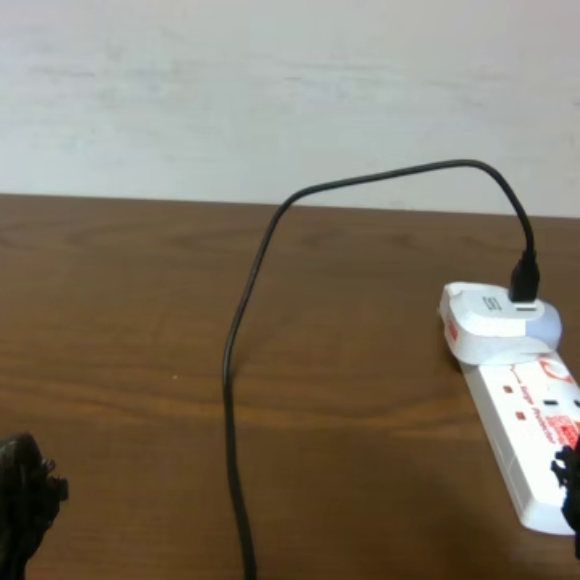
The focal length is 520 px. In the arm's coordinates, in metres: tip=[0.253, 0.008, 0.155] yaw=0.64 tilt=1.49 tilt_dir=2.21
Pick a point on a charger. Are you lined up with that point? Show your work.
Charger: at (229, 379)
Going straight down, the gripper lands: below the picture
Offset right in the picture ≈ -0.046 m
Offset up in the picture ≈ 0.215 m
Picture right, in the arm's axes = (cos(yaw), sin(yaw)) = (cos(0.64), sin(0.64)) = (0.802, 0.597)
Picture up, in the arm's axes = (-sin(yaw), cos(yaw)) = (-0.597, 0.802)
Move = offset right × picture right + offset up × picture up = -0.046 × (0.802, 0.597) + 0.215 × (-0.597, 0.802) = (-0.165, 0.145) m
Target = tip + move = (0.253, 0.008) + (-0.165, 0.145) = (0.088, 0.153) m
Distance to move = √((-0.165)² + 0.145²) = 0.220 m
Lined up (within 0.02 m)? 0.220 ≥ 0.02, so no
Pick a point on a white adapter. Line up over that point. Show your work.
White adapter: at (492, 314)
Going straight down, the gripper lands: below the picture
Offset right in the picture ≈ 0.123 m
Offset up in the picture ≈ 0.215 m
Picture right, in the arm's axes = (cos(yaw), sin(yaw)) = (cos(0.64), sin(0.64)) = (0.802, 0.597)
Picture up, in the arm's axes = (-sin(yaw), cos(yaw)) = (-0.597, 0.802)
Move = offset right × picture right + offset up × picture up = 0.123 × (0.802, 0.597) + 0.215 × (-0.597, 0.802) = (-0.030, 0.246) m
Target = tip + move = (0.253, 0.008) + (-0.030, 0.246) = (0.223, 0.254) m
Distance to move = √((-0.030)² + 0.246²) = 0.248 m
Lined up to begin with (within 0.02 m)? 0.248 ≥ 0.02, so no
